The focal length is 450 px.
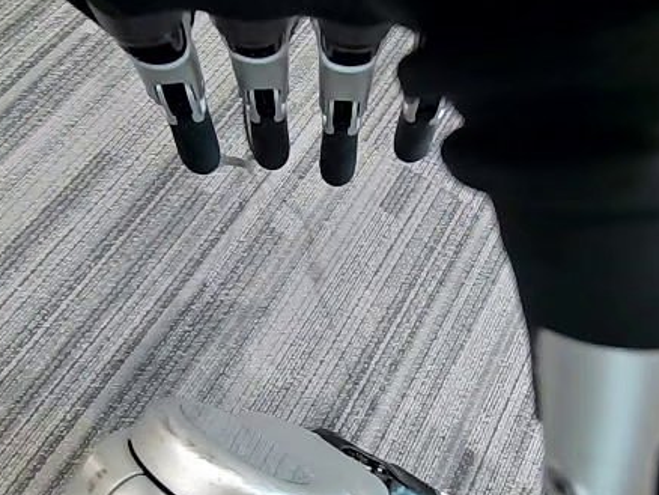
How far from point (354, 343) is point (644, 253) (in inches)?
17.16

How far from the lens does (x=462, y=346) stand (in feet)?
1.759

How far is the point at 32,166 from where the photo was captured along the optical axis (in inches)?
19.71

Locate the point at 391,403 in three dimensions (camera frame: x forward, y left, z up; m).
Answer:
(0.492, -0.068, -0.171)

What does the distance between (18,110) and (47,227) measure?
0.153 metres

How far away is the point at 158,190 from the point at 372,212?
258 millimetres

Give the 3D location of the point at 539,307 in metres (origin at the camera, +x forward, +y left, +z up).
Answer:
(0.103, -0.046, -0.013)

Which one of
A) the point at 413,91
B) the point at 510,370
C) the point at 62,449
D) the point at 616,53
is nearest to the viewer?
the point at 616,53

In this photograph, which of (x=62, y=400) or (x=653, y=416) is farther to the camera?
(x=62, y=400)

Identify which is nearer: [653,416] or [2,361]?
[653,416]

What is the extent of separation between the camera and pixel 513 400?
0.527 m

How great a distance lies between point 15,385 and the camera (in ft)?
1.380

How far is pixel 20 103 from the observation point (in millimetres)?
524

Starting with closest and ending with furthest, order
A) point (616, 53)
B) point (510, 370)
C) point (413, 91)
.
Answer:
point (616, 53) → point (413, 91) → point (510, 370)

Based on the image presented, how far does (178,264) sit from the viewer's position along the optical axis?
49.8cm

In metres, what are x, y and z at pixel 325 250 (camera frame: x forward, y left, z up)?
(0.542, 0.005, -0.004)

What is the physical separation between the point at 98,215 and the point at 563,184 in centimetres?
51.2

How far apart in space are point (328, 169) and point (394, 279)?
0.381 m

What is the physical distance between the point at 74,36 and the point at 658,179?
0.667 meters

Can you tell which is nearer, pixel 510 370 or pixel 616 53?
pixel 616 53

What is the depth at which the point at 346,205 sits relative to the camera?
0.571 m

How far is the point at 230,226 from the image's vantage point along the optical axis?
1.732 feet

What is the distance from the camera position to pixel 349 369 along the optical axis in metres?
0.495
